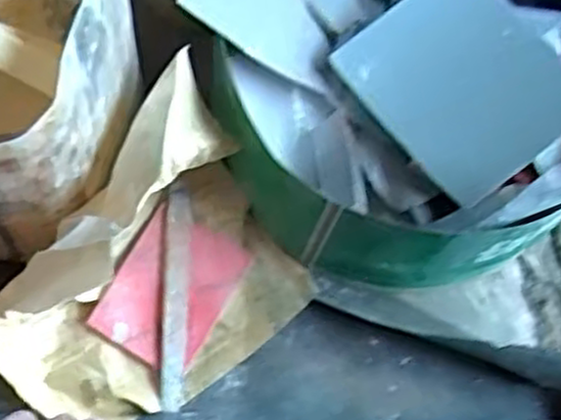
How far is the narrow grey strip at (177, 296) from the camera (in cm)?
54.2
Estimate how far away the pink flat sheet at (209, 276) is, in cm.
54.6
